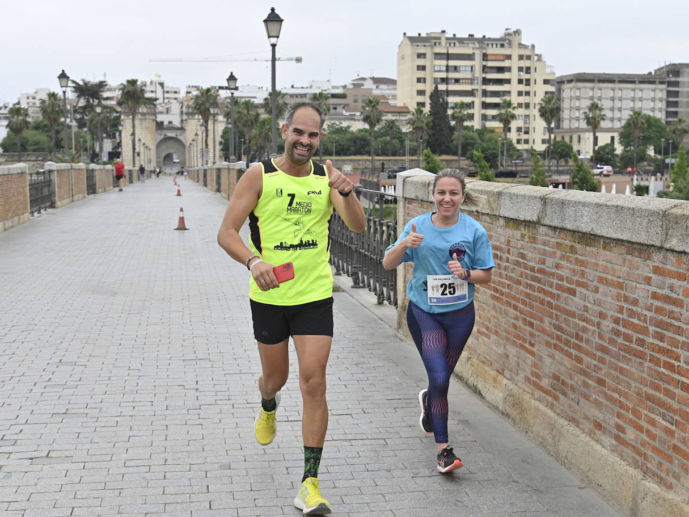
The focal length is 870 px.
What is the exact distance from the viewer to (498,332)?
6.52 meters

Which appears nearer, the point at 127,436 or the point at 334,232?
the point at 127,436

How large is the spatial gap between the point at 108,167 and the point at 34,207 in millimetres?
26462

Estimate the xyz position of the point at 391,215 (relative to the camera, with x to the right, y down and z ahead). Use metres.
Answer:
(0.56, -0.51, 10.41)

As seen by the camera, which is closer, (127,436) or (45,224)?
(127,436)

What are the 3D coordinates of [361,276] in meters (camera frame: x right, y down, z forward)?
(0.24, 0.25, 12.35)

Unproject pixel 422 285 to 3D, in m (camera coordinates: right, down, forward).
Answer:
(0.46, 0.16, 5.19)

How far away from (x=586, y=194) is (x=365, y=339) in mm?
4311

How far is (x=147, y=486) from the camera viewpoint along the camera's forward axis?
481cm

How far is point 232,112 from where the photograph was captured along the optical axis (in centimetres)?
4091

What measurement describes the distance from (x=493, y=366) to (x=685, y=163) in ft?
259

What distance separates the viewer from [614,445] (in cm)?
465

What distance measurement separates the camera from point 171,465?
16.9 ft

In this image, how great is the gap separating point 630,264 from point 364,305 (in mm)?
6678

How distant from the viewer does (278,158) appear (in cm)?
478

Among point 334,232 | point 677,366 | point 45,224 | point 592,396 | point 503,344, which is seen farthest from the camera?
point 45,224

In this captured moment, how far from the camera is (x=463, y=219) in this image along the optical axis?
17.0ft

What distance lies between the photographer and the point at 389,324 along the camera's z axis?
31.9ft

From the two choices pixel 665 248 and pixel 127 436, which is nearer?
pixel 665 248

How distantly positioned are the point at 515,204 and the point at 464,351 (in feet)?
5.70

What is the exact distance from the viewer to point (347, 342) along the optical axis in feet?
29.1

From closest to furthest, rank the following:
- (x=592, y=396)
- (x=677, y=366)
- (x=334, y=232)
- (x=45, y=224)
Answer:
1. (x=677, y=366)
2. (x=592, y=396)
3. (x=334, y=232)
4. (x=45, y=224)

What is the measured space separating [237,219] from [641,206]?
2061mm
